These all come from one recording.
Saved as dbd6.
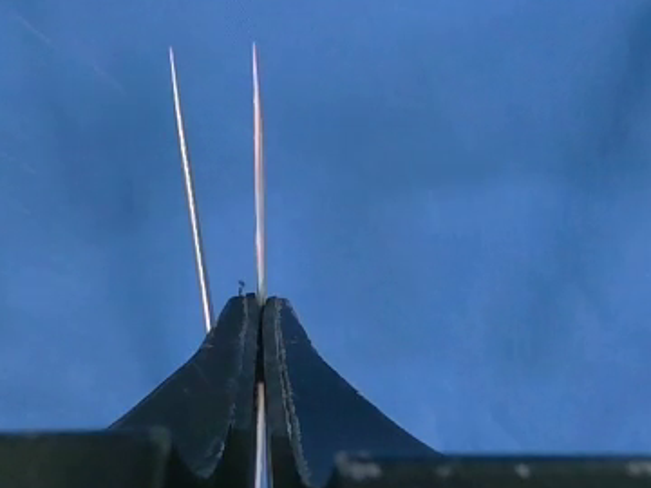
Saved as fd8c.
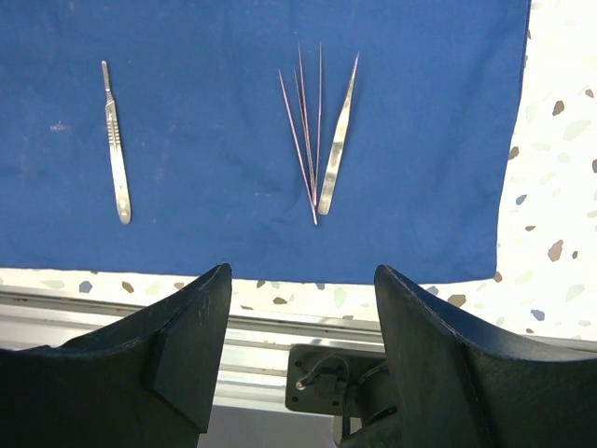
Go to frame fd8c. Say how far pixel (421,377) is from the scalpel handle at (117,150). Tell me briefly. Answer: Somewhere around 31.5 centimetres.
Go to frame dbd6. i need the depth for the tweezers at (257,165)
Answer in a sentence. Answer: I'd estimate 18.7 centimetres.
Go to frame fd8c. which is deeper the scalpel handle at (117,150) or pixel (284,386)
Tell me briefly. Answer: Farther: pixel (284,386)
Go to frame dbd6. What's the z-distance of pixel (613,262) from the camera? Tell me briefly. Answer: 22.3 centimetres.
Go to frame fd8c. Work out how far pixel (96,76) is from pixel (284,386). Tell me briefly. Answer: Best guess: 33.3 centimetres.
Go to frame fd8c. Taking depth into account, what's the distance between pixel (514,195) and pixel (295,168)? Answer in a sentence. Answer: That's roughly 19.3 centimetres.
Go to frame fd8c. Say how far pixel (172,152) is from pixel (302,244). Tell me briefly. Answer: Around 13.8 centimetres, point to point.
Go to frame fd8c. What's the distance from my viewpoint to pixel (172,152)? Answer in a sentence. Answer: Its depth is about 31.5 centimetres.
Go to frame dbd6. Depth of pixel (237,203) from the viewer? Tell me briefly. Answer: Roughly 19.1 centimetres from the viewpoint.
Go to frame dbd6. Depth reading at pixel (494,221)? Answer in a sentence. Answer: It's roughly 20.9 centimetres from the lens.
